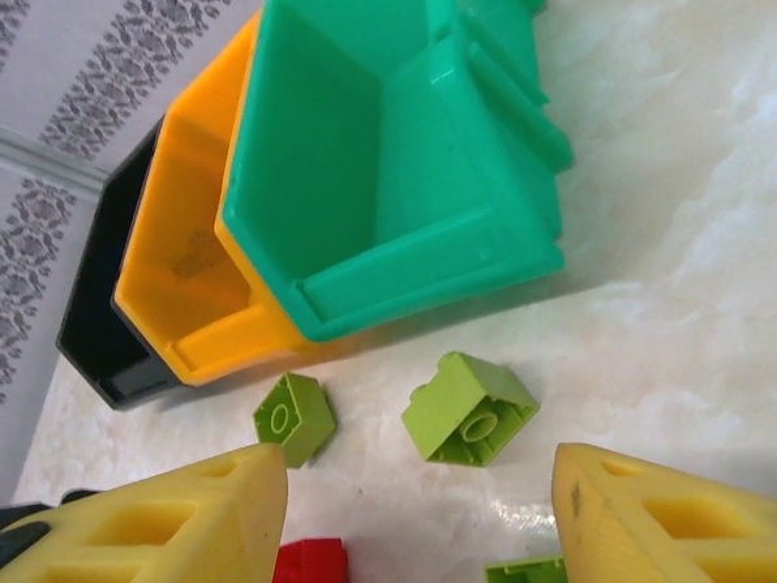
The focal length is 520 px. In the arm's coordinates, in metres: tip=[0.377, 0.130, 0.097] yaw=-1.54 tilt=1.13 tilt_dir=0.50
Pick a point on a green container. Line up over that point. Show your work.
Green container: at (400, 153)
Spot straight below the gripper: (622, 495)
Gap right in the image ~ -0.083 m
Gap up in the image ~ 0.172 m
Image right, in the arm's axes = (cos(yaw), sin(yaw)) = (cos(-1.54), sin(-1.54)) = (0.031, -1.000)
Image up, in the arm's axes = (-sin(yaw), cos(yaw)) = (1.000, 0.031)
Move = gap right * image right + gap up * image up = -0.083 * (0.031, -1.000) + 0.172 * (1.000, 0.031) = (0.169, 0.088) m
Goal = tip + move = (0.377, 0.130) + (0.169, 0.088) = (0.546, 0.218) m
Length of the move = sqrt(0.169**2 + 0.088**2) = 0.191 m
Lined up before moving (within 0.02 m)? 0.191 >= 0.02, so no
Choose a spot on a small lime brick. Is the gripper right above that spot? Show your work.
Small lime brick: at (293, 419)
Spot straight below the gripper: (622, 495)
Gap right in the image ~ -0.140 m
Gap up in the image ~ 0.040 m
Image right, in the arm's axes = (cos(yaw), sin(yaw)) = (cos(-1.54), sin(-1.54)) = (0.031, -1.000)
Image up, in the arm's axes = (-sin(yaw), cos(yaw)) = (1.000, 0.031)
Move = gap right * image right + gap up * image up = -0.140 * (0.031, -1.000) + 0.040 * (1.000, 0.031) = (0.036, 0.141) m
Goal = tip + move = (0.377, 0.130) + (0.036, 0.141) = (0.413, 0.271) m
Length of the move = sqrt(0.036**2 + 0.141**2) = 0.146 m
Lined up (within 0.02 m)? 0.146 >= 0.02, so no
